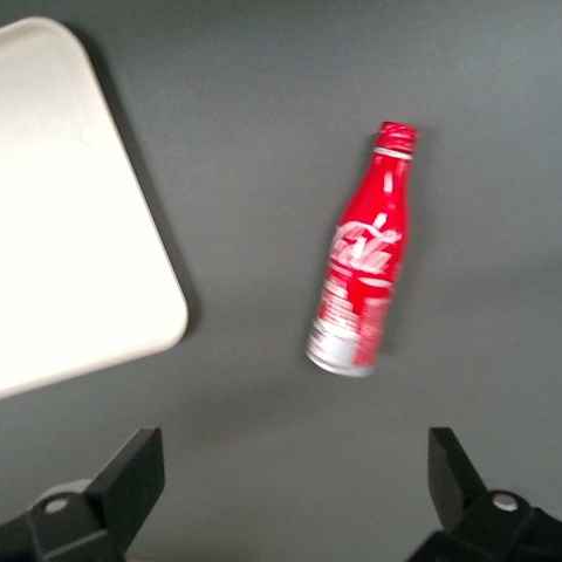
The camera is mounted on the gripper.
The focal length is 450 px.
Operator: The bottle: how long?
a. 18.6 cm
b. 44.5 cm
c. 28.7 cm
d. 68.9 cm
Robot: a
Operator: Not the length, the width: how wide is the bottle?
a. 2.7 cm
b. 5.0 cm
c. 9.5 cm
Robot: b
